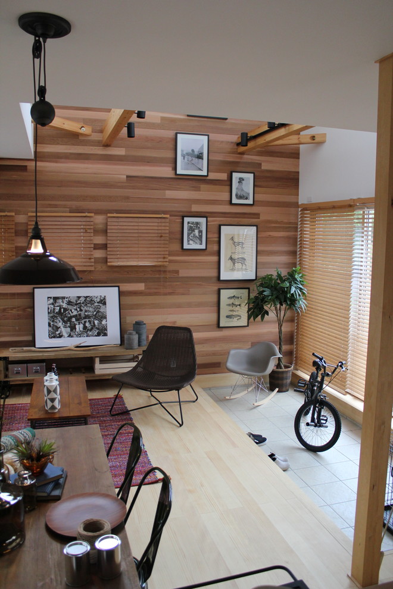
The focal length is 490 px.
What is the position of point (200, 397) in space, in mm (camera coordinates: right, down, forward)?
(45, 1214, 5715)

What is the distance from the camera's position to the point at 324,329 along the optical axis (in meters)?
5.95

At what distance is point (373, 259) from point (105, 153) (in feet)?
13.2

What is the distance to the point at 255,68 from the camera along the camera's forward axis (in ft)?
7.81

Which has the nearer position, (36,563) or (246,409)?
(36,563)

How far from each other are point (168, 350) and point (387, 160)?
359 cm

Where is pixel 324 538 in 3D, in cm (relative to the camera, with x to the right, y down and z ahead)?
(81, 155, 309)

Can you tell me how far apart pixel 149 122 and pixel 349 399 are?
12.9 feet

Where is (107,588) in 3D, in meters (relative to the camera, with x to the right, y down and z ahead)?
(-0.29, 0.94, 1.56)

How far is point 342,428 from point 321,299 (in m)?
1.61

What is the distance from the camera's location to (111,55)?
7.42 ft

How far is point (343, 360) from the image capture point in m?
5.54

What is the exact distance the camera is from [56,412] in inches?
151

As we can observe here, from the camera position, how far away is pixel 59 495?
2.10m

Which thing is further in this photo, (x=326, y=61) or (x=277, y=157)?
(x=277, y=157)

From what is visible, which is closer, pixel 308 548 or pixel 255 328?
pixel 308 548

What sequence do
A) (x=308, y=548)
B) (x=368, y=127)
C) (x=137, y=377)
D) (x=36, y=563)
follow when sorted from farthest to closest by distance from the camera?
(x=137, y=377) > (x=368, y=127) > (x=308, y=548) > (x=36, y=563)

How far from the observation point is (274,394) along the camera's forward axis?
5980 millimetres

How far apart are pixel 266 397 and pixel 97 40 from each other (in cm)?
468

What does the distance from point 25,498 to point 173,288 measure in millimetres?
4216

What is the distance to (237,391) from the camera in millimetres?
6137

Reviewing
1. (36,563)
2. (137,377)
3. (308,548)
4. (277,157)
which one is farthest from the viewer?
(277,157)

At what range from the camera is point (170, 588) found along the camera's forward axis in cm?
259
